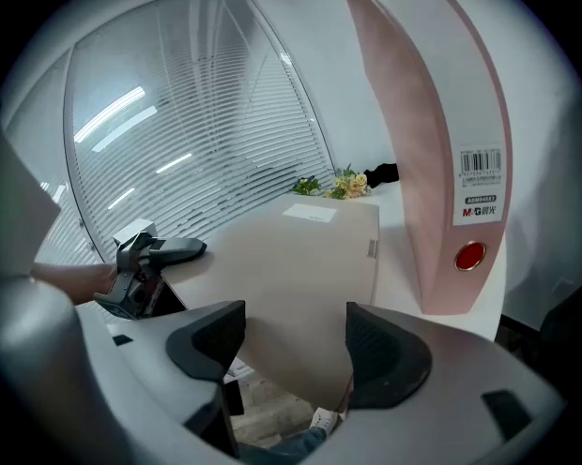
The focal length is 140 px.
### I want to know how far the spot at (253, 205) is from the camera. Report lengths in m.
The spot at (253, 205) sits about 0.546 metres away.

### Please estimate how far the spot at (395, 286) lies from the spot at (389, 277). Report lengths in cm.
My estimate is 2.0 centimetres.

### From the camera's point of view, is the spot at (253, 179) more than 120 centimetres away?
No.

